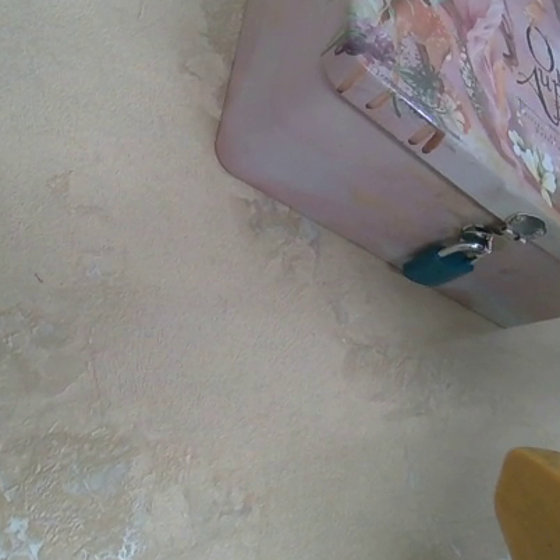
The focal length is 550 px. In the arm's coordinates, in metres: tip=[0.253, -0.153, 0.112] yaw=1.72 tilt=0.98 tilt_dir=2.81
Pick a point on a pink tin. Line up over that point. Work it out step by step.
Pink tin: at (432, 102)
Spot straight below the gripper: (44, 488)
Offset right in the image ≈ 0.098 m
Offset up in the image ≈ 0.133 m
Image right, in the arm's axes = (cos(yaw), sin(yaw)) = (cos(1.72), sin(1.72)) = (-0.149, 0.989)
Image up, in the arm's axes = (-sin(yaw), cos(yaw)) = (-0.989, -0.149)
Move = offset right × image right + offset up × image up = 0.098 × (-0.149, 0.989) + 0.133 × (-0.989, -0.149) = (-0.146, 0.077) m
Target = tip + move = (0.253, -0.153) + (-0.146, 0.077) = (0.107, -0.076) m
Length of the move = √((-0.146)² + 0.077²) = 0.165 m
Lined up before moving (within 0.02 m)? 0.165 ≥ 0.02, so no
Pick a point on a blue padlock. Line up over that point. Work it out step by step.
Blue padlock: at (436, 263)
Spot straight below the gripper: (44, 488)
Offset right in the image ≈ 0.168 m
Offset up in the image ≈ 0.104 m
Image right, in the arm's axes = (cos(yaw), sin(yaw)) = (cos(1.72), sin(1.72)) = (-0.149, 0.989)
Image up, in the arm's axes = (-sin(yaw), cos(yaw)) = (-0.989, -0.149)
Move = offset right × image right + offset up × image up = 0.168 × (-0.149, 0.989) + 0.104 × (-0.989, -0.149) = (-0.128, 0.151) m
Target = tip + move = (0.253, -0.153) + (-0.128, 0.151) = (0.125, -0.002) m
Length of the move = √((-0.128)² + 0.151²) = 0.198 m
Lined up before moving (within 0.02 m)? 0.198 ≥ 0.02, so no
